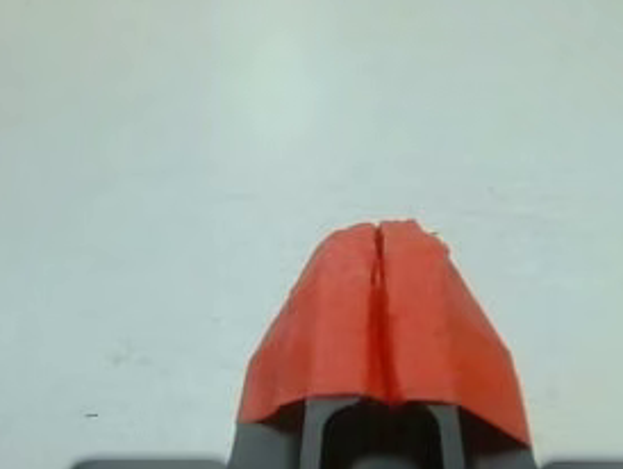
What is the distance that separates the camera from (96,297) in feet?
0.806

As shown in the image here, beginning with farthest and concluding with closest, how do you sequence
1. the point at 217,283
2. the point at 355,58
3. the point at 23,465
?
1. the point at 355,58
2. the point at 217,283
3. the point at 23,465

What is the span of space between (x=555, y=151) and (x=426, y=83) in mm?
119

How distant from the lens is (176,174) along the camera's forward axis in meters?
0.329

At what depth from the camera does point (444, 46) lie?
0.476 m

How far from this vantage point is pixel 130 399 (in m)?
0.198

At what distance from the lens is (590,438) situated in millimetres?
167

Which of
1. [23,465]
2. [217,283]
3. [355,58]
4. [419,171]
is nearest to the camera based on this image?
[23,465]

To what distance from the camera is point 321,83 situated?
0.428 m

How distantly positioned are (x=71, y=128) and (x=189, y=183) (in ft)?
0.346

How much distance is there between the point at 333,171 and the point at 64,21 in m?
0.379

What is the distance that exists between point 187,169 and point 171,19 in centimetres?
29.7

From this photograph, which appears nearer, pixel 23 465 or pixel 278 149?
pixel 23 465

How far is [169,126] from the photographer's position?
0.382 meters

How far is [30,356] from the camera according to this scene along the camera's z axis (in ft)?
0.719

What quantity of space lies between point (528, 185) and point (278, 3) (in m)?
0.391

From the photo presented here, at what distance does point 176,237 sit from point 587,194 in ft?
0.562

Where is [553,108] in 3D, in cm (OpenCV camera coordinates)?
(13.2, -6.9, 36.7)

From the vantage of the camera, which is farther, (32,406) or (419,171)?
(419,171)

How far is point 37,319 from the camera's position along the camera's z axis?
0.236 metres

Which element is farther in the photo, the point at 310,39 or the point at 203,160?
the point at 310,39

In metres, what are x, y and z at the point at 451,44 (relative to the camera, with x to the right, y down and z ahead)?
(0.098, -0.131, 0.481)

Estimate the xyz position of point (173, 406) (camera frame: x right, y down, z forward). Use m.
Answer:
(-0.039, 0.049, 0.193)
